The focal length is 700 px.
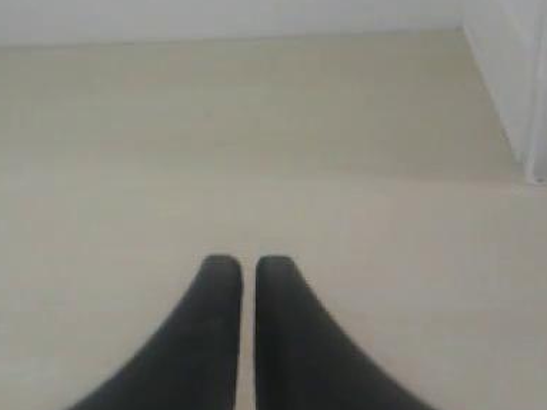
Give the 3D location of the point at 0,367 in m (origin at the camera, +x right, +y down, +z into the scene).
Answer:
(-0.139, 0.082, 0.367)

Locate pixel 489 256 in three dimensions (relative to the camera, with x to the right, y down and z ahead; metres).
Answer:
(0.120, 0.028, 0.402)

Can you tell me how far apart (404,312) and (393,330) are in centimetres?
1.4

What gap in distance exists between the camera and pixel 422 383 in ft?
1.107

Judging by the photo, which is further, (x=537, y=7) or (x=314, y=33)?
(x=314, y=33)

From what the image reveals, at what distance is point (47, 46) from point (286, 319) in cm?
67.3

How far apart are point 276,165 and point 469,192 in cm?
13.1

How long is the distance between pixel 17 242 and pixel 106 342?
117mm

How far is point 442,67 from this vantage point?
591mm

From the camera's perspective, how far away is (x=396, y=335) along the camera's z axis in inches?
14.23

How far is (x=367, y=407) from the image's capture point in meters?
0.073

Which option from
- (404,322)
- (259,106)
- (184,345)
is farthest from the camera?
(259,106)

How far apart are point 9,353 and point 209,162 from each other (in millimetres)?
192

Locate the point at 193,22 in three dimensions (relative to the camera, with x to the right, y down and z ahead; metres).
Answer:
(-0.078, -0.178, 0.672)

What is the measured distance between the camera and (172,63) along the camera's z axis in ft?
2.121

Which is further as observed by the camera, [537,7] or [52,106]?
[52,106]

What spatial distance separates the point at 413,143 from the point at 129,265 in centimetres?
21.7

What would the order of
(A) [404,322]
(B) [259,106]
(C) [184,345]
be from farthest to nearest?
(B) [259,106] > (A) [404,322] > (C) [184,345]

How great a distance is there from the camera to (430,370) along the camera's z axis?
1.125ft

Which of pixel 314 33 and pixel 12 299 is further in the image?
pixel 314 33

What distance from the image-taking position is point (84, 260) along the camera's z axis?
1.408ft

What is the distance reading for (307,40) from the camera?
0.660m

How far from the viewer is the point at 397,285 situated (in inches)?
15.34
